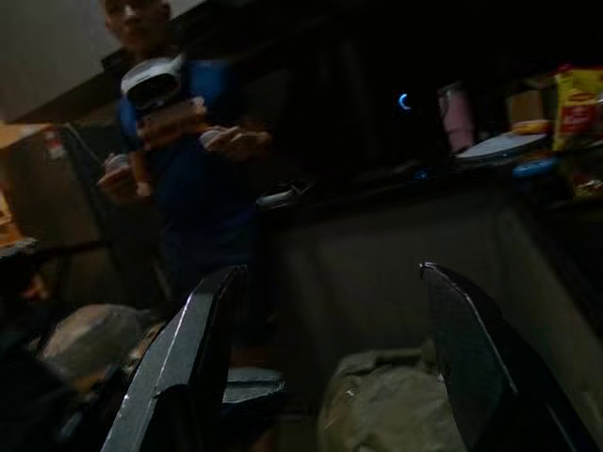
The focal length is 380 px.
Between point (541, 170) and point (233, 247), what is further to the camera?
point (233, 247)

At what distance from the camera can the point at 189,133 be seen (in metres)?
1.014

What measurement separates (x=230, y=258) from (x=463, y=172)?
2.108 ft

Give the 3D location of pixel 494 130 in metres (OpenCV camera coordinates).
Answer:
(0.598, -0.280, 1.178)

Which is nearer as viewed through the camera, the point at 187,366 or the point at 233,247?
the point at 187,366

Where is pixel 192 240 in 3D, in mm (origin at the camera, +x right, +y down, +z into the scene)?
(-303, 56, 1065)

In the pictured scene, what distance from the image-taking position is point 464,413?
0.271 ft

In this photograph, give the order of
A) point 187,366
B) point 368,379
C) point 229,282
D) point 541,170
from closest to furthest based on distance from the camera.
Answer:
point 187,366, point 229,282, point 541,170, point 368,379

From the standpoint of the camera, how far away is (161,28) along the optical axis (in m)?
1.091

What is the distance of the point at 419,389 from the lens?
762 mm

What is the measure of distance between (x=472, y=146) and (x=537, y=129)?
169 millimetres

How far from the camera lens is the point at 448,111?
1.113 meters

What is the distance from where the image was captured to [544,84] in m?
1.000

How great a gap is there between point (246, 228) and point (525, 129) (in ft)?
2.607

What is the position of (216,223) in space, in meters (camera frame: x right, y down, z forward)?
(-0.234, 0.008, 1.054)

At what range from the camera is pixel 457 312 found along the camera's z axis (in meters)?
0.089

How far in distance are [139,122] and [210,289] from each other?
1.028 m

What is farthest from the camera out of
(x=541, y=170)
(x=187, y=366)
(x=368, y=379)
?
(x=368, y=379)

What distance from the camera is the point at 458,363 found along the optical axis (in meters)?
0.087

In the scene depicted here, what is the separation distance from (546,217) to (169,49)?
1132 mm

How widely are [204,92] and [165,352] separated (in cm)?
110.6

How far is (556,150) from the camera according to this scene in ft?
2.580
